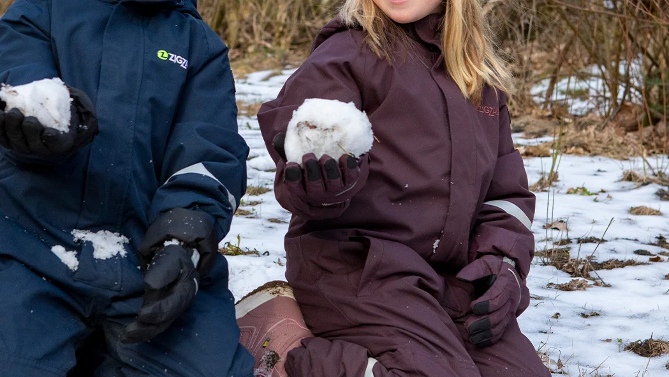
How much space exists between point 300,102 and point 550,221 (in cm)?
224

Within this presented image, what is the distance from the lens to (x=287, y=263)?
107 inches

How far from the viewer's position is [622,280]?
374 cm

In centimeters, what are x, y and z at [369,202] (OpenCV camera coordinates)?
(9, 4, 256)

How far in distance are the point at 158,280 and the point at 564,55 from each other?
15.4 feet

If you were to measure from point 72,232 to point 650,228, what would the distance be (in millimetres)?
3006

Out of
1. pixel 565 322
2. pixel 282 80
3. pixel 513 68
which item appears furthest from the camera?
pixel 282 80

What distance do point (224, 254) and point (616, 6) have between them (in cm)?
342

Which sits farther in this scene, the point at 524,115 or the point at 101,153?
the point at 524,115

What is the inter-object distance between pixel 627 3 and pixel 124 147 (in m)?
3.56

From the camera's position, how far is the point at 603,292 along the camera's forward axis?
360 centimetres

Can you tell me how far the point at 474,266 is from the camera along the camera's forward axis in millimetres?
2566

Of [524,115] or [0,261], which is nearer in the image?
[0,261]

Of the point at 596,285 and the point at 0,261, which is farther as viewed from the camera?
the point at 596,285

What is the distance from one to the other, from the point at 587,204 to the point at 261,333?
2629mm

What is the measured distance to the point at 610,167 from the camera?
5.63 m

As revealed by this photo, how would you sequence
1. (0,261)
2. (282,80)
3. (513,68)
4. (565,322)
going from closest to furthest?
(0,261), (565,322), (513,68), (282,80)

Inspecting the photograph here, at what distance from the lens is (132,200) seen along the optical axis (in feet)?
7.92

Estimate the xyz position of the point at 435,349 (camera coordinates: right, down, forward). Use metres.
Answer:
(0.25, 0.41, 2.46)

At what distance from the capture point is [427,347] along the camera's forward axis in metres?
2.46

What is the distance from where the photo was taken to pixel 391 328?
2.47 meters

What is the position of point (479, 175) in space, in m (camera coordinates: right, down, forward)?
(0.40, -0.04, 2.63)

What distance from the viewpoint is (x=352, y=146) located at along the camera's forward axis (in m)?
2.31
